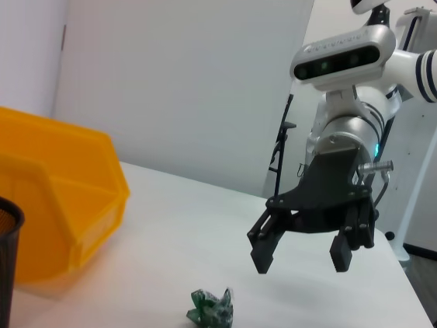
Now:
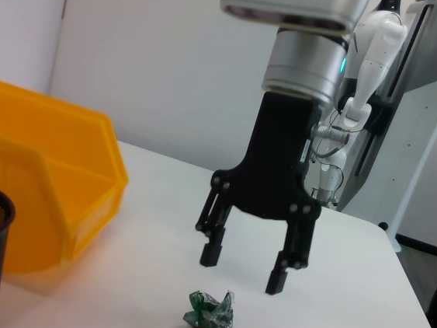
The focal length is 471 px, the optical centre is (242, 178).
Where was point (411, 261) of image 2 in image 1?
[422, 270]
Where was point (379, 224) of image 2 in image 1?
[386, 233]
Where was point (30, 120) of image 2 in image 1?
[35, 141]
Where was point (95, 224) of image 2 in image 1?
[99, 233]
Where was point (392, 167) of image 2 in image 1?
[393, 176]
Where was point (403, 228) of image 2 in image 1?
[409, 237]
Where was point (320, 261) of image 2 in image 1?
[319, 262]
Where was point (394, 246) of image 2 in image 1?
[400, 253]
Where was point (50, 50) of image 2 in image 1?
[52, 80]
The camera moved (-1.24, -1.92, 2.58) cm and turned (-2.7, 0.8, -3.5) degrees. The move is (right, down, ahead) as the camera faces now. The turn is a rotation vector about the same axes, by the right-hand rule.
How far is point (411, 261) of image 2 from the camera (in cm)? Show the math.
In image 1: (422, 270)
Lens distortion: small
Corrected for the turn = (422, 270) rotated by (2.7, -0.8, 3.5) degrees = (408, 257)
Disparity in y = 257 - 261 = -4 px, too small to triangulate
Depth ≈ 257.9 cm
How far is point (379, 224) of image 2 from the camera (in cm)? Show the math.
In image 1: (386, 233)
Lens distortion: small
Corrected for the turn = (386, 233) rotated by (2.7, -0.8, 3.5) degrees = (375, 219)
Disparity in y = 219 - 224 = -5 px, too small to triangulate
Depth ≈ 200.8 cm
